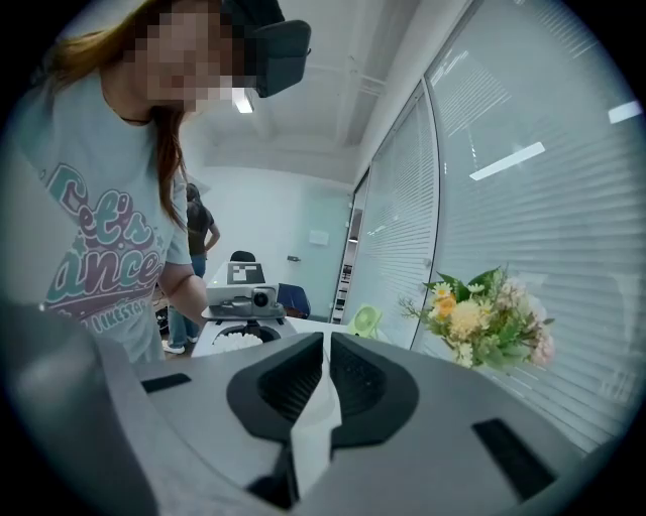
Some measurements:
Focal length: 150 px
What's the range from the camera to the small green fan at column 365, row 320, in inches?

Estimated at 24.5 inches.

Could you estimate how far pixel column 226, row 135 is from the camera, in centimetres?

221.1 centimetres.

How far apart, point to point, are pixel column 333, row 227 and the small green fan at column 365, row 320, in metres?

Roughly 1.886 metres.

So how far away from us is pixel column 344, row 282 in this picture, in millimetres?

Roughly 2416 millimetres.

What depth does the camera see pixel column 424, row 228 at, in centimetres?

Its depth is about 57.9 centimetres.

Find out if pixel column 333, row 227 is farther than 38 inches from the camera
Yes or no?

yes

